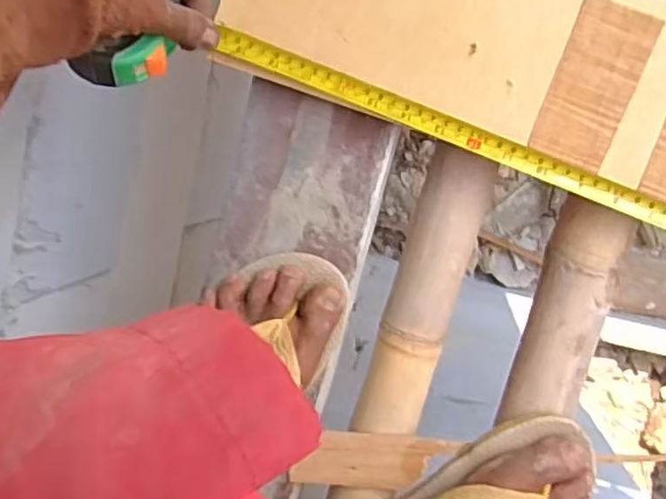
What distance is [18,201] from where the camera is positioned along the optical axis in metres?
0.620

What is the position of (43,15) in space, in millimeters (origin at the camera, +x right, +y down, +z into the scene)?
(-154, -126, 371)

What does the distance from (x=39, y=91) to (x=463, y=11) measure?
38.3 centimetres

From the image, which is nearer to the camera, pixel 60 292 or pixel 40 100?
pixel 40 100

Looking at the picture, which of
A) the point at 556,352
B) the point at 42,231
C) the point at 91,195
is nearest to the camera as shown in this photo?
the point at 556,352

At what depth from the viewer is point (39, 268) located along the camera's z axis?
2.198ft

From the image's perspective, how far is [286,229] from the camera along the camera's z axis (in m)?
0.514

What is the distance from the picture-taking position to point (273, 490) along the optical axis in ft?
1.771

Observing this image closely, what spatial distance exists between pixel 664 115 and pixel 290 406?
392 millimetres

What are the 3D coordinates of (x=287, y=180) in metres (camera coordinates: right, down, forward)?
(-0.033, -0.052, 0.508)

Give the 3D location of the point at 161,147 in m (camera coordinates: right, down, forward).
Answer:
(-0.206, -0.125, 0.836)

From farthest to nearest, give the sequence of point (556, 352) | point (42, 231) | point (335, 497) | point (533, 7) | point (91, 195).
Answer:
point (91, 195) > point (42, 231) > point (335, 497) > point (556, 352) > point (533, 7)

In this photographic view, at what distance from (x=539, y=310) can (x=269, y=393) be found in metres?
0.418

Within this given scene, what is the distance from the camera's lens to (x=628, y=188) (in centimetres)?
44.0

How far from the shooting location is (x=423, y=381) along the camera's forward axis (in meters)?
0.524

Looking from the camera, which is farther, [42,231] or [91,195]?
[91,195]

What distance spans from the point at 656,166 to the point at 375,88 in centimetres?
19.8

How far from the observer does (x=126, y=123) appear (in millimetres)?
785

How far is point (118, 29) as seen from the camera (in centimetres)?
42.0

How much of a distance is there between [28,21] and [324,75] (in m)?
0.187

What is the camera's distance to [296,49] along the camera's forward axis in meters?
0.478

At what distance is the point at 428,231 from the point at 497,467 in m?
0.176
